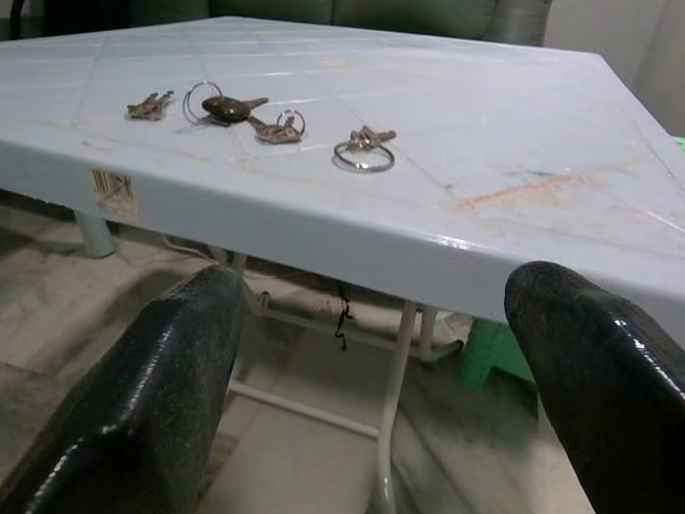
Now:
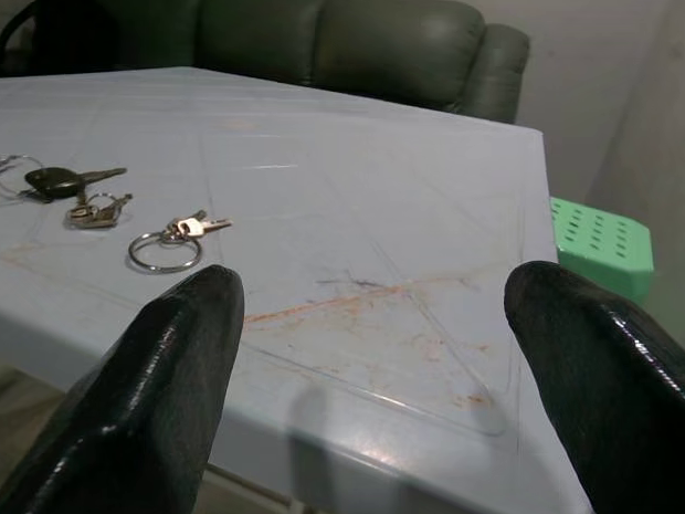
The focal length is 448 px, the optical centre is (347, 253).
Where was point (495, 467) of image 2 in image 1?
out of view
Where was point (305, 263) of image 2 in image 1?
[481, 161]
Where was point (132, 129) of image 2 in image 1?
[238, 68]
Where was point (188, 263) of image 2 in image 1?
[388, 163]
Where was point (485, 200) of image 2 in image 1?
[589, 112]
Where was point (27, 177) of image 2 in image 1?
[204, 104]
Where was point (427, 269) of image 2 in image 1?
[582, 162]
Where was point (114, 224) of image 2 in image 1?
[300, 139]
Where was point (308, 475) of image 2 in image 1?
hidden
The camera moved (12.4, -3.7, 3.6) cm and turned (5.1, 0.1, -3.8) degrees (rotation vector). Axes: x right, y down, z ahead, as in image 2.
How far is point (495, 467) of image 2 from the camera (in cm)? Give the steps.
Same point in image 1: out of view, so can't triangulate
Depth by eye ≈ 16.6 cm
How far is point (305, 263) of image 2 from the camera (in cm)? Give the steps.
Same point in image 1: (481, 161)
Lens distortion: small
With the camera's turn undone = (481, 161) rotated by (-5.1, -0.1, 3.8) degrees = (483, 211)
Disparity in x = 483 − 305 = 178 px
Pixels from centre = 483 − 347 = 136 px
Depth = (focal length × move right − pixels from centre × move ahead) / disparity = (448 × 12.4 − 136 × 3.6) / 178 = (5555.2 − 489.6) / 178 = 5065.6 / 178 = 28.5 cm
